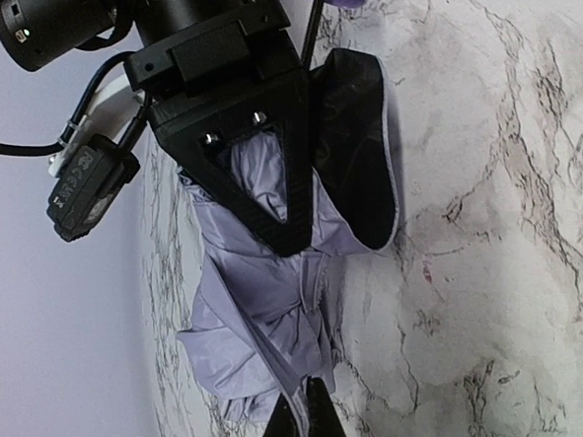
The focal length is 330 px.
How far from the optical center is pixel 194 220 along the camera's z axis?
39.1 centimetres

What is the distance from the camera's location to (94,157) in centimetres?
13.9

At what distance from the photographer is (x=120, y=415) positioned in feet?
1.778

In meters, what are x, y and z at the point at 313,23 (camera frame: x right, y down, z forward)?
(0.010, -0.100, 0.150)

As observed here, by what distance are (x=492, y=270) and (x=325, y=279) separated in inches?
4.46

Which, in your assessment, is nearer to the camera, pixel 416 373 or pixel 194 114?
pixel 194 114

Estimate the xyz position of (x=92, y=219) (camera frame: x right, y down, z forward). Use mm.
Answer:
(-107, 1, 157)

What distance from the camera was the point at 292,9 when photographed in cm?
26.4

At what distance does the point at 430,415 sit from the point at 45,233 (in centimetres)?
65.0

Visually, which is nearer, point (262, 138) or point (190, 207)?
point (262, 138)

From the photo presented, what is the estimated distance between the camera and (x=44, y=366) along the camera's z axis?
1.537 feet

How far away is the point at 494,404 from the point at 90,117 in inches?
9.42

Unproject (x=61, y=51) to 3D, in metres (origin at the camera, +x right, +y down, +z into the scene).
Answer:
(-0.126, -0.090, 0.136)

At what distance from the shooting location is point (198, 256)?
37.9 cm

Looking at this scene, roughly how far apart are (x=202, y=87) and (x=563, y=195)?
160 mm

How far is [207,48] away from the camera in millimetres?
109

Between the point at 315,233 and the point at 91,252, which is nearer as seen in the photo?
the point at 315,233

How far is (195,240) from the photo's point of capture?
387 mm

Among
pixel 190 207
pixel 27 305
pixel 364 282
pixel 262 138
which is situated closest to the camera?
pixel 262 138

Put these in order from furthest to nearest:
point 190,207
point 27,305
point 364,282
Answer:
point 27,305
point 190,207
point 364,282

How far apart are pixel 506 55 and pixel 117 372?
73.7 centimetres

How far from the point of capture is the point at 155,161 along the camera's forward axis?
537 millimetres

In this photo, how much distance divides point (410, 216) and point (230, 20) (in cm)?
13.3
